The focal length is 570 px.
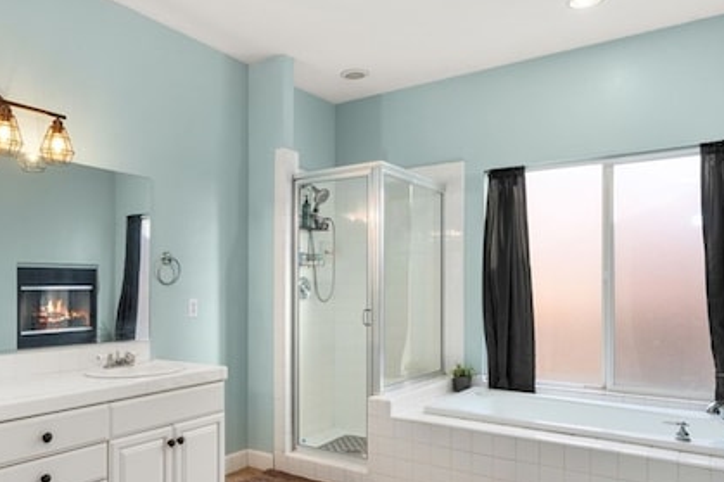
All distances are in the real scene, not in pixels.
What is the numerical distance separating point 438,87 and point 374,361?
2.21m

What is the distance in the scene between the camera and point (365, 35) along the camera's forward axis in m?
3.68

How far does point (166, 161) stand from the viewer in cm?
334

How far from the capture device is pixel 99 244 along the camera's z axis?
2.85 meters

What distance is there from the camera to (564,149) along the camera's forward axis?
4071 millimetres

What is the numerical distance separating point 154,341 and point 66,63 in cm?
156

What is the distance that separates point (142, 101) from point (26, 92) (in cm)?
70

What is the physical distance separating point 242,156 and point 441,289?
5.81 feet

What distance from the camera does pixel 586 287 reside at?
4.07 meters

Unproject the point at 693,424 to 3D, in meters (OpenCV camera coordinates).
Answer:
(1.81, 1.02, 3.32)

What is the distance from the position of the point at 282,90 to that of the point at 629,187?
236 centimetres

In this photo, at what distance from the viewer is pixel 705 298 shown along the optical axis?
365 cm

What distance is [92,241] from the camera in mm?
2821

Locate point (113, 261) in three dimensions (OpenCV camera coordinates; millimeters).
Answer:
(-1331, 109, 2914)

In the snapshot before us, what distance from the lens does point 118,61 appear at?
308 cm

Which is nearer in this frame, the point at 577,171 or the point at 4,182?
the point at 4,182

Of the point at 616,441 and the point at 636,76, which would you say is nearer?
the point at 616,441

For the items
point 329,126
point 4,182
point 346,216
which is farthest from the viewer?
point 329,126

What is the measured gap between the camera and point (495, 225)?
4.22 meters

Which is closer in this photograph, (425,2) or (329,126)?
(425,2)

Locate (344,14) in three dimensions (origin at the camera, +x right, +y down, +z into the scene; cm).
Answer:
(-11, -130, 339)

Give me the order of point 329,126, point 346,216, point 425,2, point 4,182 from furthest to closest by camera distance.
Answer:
point 329,126
point 346,216
point 425,2
point 4,182

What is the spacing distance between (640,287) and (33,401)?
11.7ft
